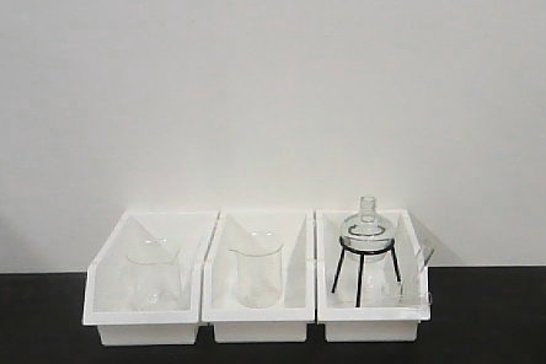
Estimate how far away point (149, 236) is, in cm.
100.7
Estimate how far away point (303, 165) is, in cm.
98.3
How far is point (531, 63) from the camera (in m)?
0.930
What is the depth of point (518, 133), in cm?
96.9
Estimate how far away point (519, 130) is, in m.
0.968
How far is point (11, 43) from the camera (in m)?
0.894
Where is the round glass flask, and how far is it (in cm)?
(365, 241), 89.4 cm
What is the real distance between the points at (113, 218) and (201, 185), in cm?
16.2
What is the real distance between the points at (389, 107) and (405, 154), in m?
0.081
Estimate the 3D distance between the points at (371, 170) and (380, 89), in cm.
13.2
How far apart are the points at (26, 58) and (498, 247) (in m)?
0.814
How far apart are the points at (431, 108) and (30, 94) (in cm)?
62.0
